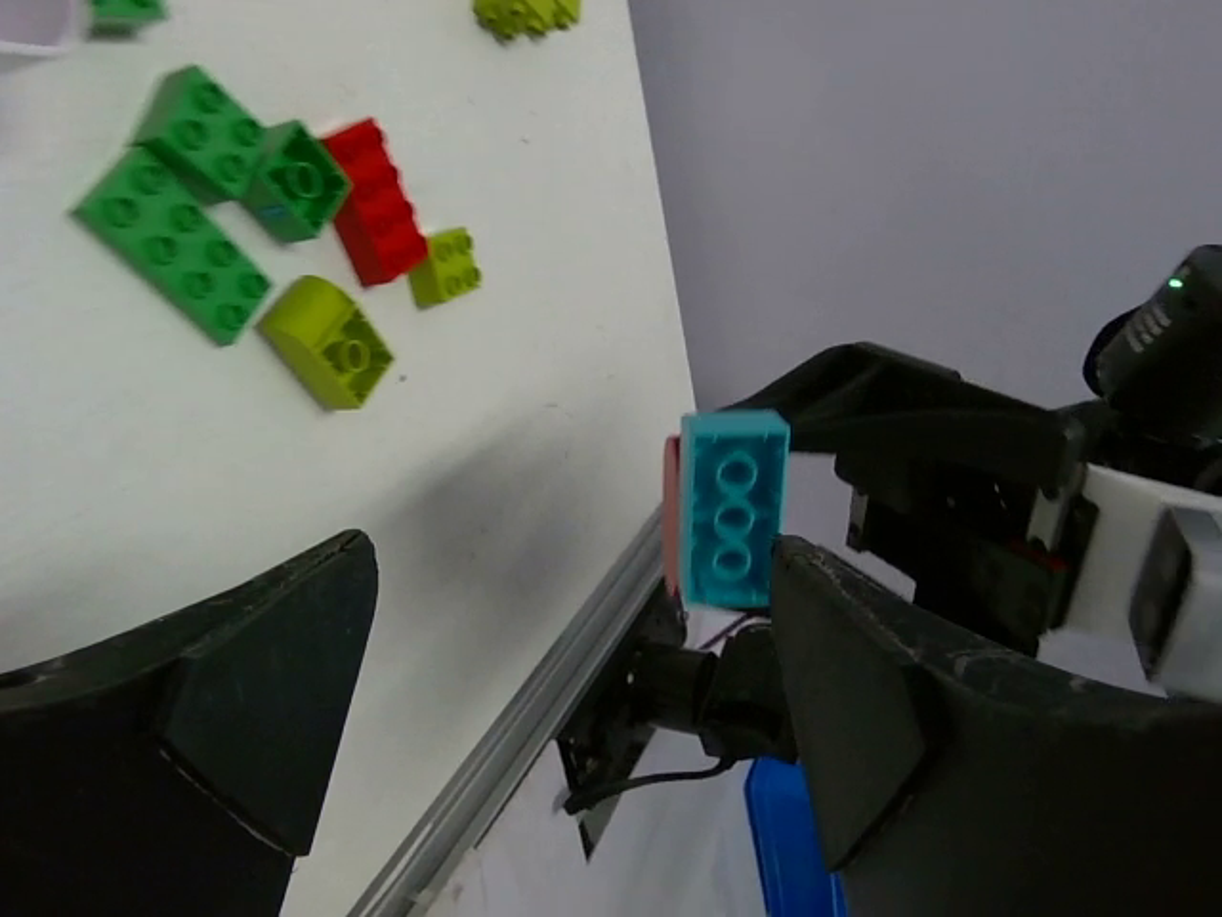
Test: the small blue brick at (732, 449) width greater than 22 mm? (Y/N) Y
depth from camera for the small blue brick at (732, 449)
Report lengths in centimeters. 24 cm
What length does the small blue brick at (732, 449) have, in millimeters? 67 mm
